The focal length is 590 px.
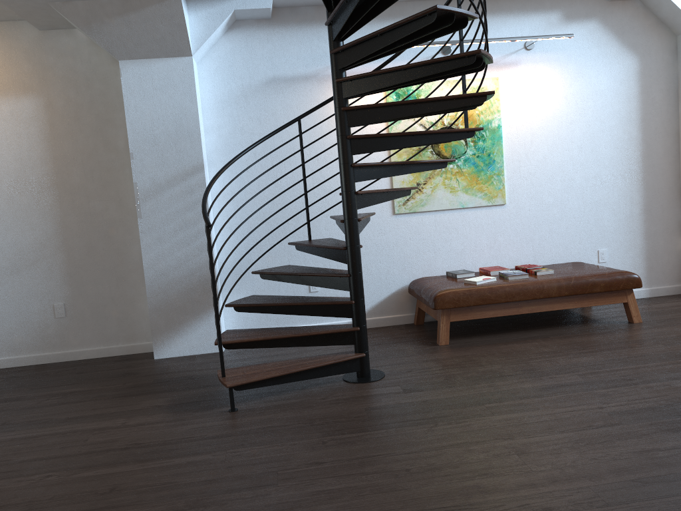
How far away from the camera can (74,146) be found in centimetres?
519

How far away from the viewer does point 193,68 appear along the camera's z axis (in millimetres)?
4961

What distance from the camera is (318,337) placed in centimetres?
407

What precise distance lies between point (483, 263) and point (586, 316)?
1036 millimetres

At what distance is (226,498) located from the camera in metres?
2.60

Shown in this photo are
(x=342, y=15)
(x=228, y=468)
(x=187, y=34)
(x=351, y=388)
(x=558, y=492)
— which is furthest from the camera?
(x=187, y=34)

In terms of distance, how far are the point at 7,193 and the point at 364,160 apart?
3.17 metres

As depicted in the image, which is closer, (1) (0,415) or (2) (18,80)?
(1) (0,415)

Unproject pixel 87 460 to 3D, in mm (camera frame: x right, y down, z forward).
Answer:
(-1342, 1088, 3128)

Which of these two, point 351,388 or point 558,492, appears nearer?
point 558,492

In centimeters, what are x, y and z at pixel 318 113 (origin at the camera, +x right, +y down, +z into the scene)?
(-20, -130, 541)

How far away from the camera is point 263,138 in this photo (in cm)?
471

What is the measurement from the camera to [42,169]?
5.17 metres

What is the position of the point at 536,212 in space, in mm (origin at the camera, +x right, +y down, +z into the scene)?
(1905, -417, 5737)

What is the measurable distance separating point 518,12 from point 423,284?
271cm

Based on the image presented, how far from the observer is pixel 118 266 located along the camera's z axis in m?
5.32

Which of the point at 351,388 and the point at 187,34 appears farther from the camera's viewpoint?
the point at 187,34

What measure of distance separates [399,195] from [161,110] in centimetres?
213

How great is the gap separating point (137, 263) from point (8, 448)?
221 centimetres

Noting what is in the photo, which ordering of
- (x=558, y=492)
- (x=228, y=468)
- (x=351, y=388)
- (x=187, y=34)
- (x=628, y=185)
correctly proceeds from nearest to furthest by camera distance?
(x=558, y=492)
(x=228, y=468)
(x=351, y=388)
(x=187, y=34)
(x=628, y=185)

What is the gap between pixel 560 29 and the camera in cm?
560

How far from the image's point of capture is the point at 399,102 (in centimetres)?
384

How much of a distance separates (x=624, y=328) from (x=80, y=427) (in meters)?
4.15
